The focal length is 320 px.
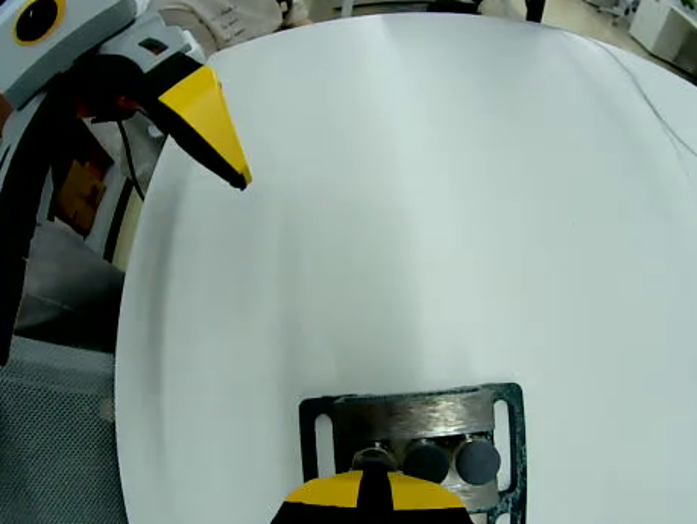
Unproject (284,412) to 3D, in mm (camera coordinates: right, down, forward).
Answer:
(-42, 94, 187)

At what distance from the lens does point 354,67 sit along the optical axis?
0.320 metres

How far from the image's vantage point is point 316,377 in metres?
0.193

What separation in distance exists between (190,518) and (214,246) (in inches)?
8.52

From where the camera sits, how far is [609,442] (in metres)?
0.139

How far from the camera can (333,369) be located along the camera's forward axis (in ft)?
0.634

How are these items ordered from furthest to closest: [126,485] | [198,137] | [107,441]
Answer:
[107,441]
[126,485]
[198,137]

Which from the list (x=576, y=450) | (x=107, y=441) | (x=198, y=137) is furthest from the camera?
(x=107, y=441)

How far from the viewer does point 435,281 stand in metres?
0.206

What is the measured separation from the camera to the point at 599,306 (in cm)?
17.9

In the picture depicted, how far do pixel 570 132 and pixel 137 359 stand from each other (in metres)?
0.445

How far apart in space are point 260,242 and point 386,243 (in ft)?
0.312

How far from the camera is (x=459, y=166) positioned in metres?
0.241

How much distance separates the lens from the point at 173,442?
0.617ft

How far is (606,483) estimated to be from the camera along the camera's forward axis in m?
0.127

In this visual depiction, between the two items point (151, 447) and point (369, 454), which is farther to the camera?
point (151, 447)

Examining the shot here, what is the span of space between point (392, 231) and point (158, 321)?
0.199m

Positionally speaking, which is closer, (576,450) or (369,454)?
(369,454)

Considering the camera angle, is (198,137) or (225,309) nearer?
(198,137)

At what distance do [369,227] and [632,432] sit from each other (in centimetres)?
24.9

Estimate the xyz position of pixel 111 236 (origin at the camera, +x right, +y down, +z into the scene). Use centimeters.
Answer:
(-100.0, -15.8, 110.1)

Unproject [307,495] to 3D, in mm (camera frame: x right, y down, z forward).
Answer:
(-13, 66, 74)

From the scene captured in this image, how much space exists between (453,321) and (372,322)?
0.169ft
